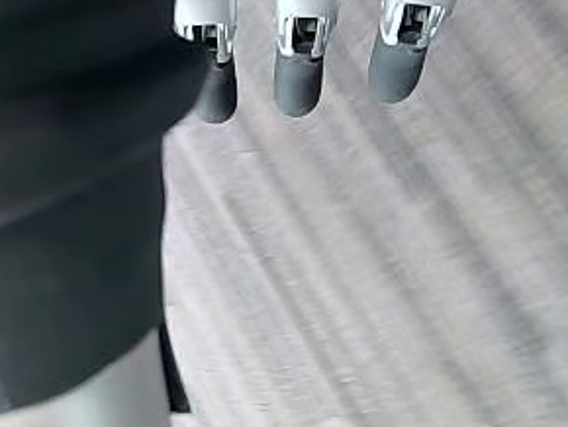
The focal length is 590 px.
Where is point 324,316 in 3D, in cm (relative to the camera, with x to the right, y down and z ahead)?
(4.7, 12.2, 73.5)

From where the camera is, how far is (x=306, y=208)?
714 mm

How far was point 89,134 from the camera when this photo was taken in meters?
0.057

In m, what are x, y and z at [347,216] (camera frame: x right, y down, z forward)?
(0.073, 0.002, 0.693)

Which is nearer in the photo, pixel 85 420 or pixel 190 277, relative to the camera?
pixel 85 420

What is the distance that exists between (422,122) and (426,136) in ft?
0.050

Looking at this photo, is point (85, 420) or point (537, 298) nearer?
point (85, 420)

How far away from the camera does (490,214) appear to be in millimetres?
619

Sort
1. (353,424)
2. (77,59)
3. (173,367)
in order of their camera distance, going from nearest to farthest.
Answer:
(77,59)
(173,367)
(353,424)

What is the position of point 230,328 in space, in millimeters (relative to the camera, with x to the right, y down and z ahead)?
(-73, 151, 806)

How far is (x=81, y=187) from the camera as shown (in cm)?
5.9

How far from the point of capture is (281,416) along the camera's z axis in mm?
795

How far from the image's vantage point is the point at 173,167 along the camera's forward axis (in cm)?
79.6

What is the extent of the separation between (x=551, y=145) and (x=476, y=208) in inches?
3.71

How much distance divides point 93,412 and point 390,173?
0.609m

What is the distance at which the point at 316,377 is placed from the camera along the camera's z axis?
2.485ft

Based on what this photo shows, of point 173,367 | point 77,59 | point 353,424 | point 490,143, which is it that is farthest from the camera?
point 353,424

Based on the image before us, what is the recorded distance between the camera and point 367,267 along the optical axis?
0.694 meters

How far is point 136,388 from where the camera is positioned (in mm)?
71

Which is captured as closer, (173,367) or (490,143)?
(173,367)

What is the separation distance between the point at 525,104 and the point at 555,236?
13.1cm

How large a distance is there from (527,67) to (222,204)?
394 mm

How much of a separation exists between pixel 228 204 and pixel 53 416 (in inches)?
27.72
